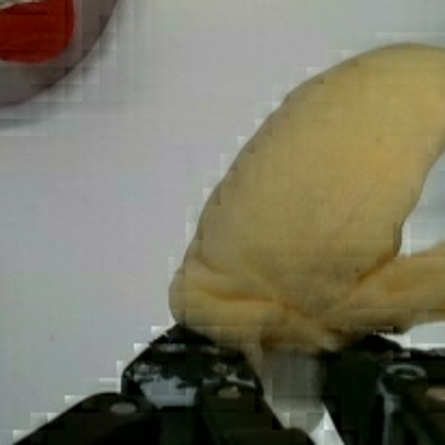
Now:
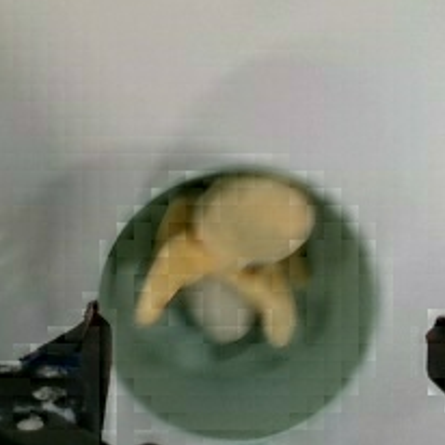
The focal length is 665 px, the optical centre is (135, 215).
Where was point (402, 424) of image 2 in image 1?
out of view
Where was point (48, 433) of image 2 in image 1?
on the gripper
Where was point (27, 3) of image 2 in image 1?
out of view
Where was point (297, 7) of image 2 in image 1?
out of view
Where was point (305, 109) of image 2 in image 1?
out of view
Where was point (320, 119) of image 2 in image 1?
out of view
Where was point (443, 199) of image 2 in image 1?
out of view
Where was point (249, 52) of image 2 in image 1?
out of view
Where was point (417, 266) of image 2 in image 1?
out of view
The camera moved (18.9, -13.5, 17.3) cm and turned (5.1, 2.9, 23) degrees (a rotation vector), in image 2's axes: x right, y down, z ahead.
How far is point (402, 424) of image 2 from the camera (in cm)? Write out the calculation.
Match in image 1: out of view, so can't triangulate
Depth: about 34.2 cm
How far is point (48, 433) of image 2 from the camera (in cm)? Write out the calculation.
Match in image 1: it moves with the camera, so can't triangulate
Depth: about 9.8 cm
